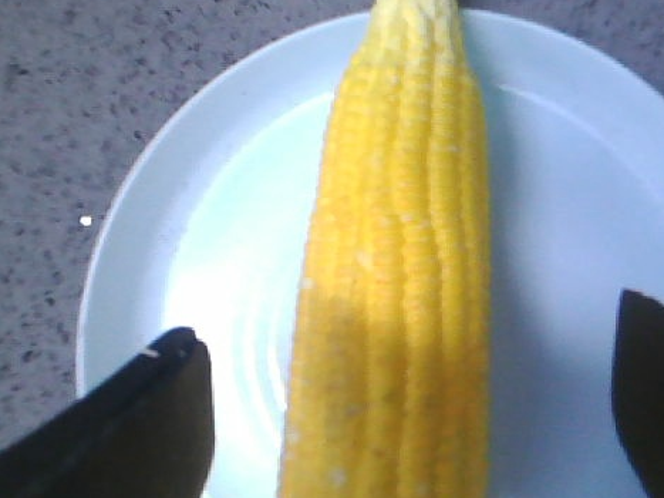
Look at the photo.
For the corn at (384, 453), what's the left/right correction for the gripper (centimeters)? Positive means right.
-0.7
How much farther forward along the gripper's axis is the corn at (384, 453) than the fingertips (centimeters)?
2.7
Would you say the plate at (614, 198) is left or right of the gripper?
right
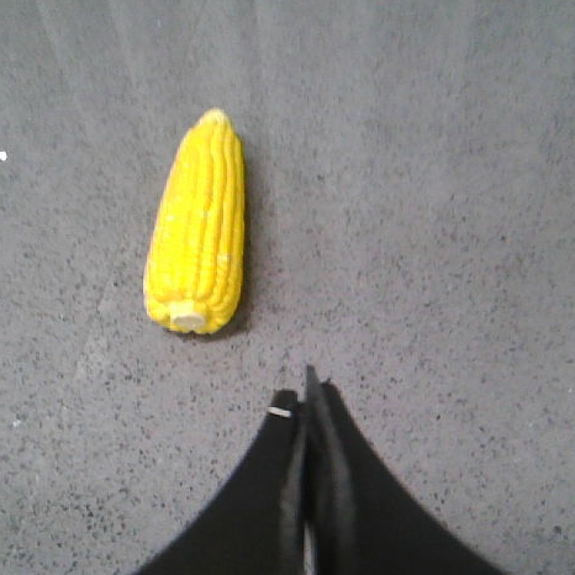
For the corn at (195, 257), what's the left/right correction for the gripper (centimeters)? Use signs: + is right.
-5.7
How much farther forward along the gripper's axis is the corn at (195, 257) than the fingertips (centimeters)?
19.8
